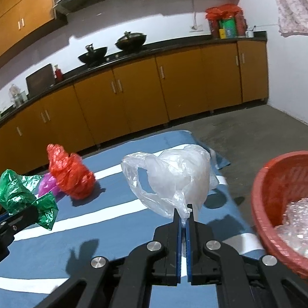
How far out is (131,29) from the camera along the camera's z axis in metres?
1.66

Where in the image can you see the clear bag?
(172, 180)

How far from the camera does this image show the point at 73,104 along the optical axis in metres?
1.49

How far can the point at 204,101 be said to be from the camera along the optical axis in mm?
1625

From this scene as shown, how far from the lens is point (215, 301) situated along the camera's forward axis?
5.25 inches

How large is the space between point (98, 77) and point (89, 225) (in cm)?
142.1

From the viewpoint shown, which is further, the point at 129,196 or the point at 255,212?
the point at 129,196

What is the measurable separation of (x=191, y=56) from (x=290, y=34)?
94.5cm

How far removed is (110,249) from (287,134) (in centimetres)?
147.7

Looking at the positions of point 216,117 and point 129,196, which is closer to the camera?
point 129,196

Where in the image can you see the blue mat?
[114,256]

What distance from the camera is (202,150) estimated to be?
0.14 metres

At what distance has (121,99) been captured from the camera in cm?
153.7

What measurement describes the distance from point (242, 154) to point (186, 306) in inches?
44.43

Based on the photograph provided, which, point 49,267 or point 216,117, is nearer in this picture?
point 49,267

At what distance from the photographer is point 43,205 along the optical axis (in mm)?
171

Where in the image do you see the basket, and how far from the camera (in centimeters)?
(268, 180), 27.4 centimeters

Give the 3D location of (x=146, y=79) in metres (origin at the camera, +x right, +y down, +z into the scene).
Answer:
(-0.078, -0.648, 1.472)

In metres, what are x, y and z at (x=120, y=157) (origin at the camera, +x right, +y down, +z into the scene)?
(-0.085, 0.010, 0.451)

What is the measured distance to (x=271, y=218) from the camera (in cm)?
30.2
